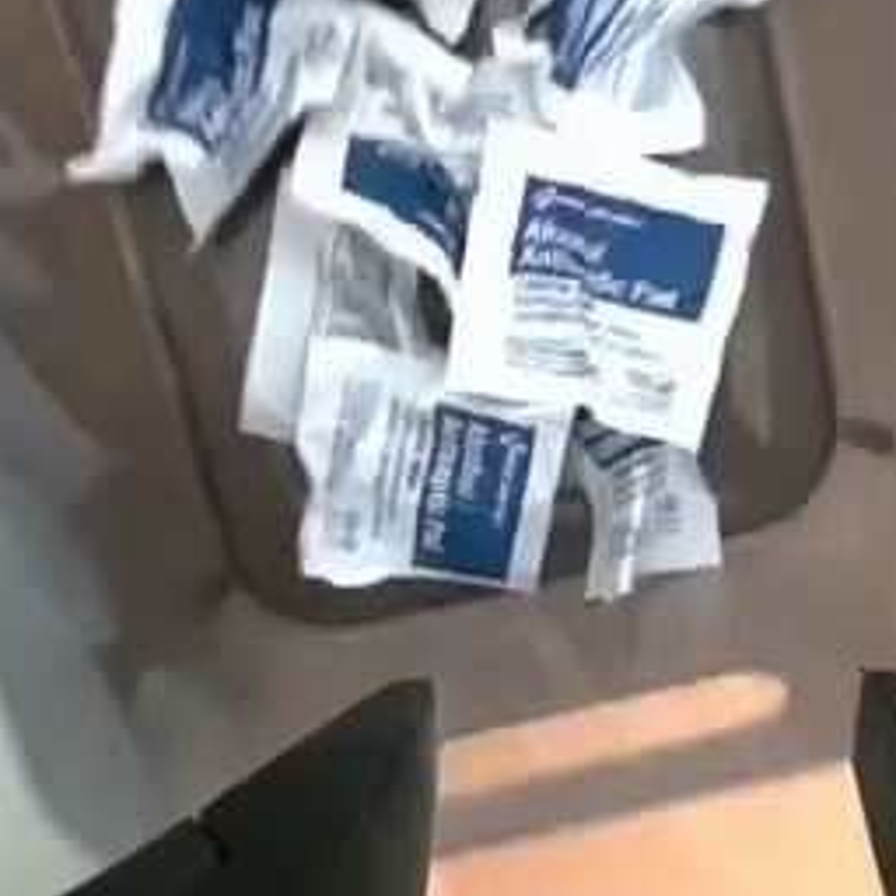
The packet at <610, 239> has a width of 0.048 m.
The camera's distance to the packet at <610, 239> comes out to 0.195 m.
